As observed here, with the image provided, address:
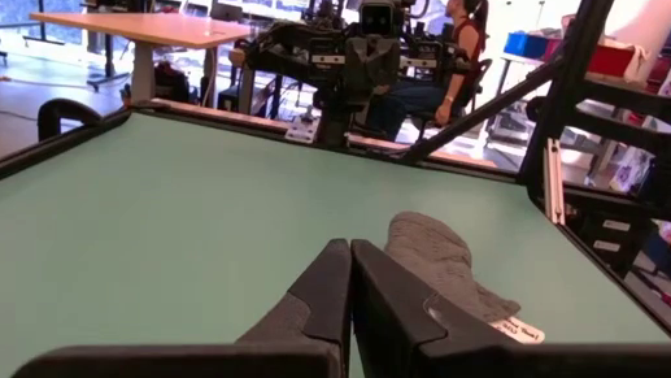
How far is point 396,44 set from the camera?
23.75 inches

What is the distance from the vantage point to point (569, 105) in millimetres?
767

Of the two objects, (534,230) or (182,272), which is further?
(534,230)

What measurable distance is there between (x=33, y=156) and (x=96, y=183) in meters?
0.10

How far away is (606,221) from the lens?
2.779 feet

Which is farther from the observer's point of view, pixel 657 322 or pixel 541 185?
pixel 541 185

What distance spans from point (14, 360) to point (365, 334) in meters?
0.30

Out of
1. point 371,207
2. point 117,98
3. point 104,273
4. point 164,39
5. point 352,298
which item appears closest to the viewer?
point 352,298

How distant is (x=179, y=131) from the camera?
0.77 m

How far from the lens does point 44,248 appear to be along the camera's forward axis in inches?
15.10

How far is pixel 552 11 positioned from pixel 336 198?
15.475 ft

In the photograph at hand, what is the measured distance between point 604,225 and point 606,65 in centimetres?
345.9

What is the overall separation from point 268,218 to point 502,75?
4.62m

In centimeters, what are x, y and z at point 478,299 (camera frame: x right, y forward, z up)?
(14.7, 44.4, -11.4)

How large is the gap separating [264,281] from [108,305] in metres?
0.14

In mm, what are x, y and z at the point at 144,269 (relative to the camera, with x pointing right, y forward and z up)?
(-182, 388, -76)

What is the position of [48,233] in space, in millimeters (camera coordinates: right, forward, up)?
(-292, 407, -45)

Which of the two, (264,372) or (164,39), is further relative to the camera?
(164,39)

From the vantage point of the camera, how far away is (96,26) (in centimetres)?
181.2

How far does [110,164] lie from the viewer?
1.921ft

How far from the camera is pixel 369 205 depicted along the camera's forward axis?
0.63m

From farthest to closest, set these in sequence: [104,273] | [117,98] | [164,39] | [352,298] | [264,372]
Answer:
[117,98]
[164,39]
[104,273]
[352,298]
[264,372]

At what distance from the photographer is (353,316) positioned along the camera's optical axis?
9.1 centimetres
